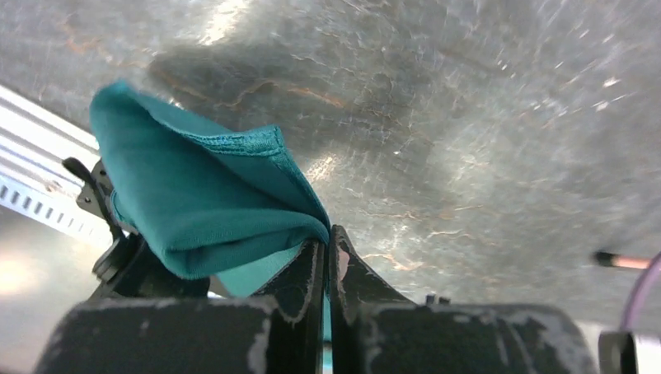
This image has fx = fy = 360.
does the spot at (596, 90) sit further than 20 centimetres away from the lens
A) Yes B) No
A
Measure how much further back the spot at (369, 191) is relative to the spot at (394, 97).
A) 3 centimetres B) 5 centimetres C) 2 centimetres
B
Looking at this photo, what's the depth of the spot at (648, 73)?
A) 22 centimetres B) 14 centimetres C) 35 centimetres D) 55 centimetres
C
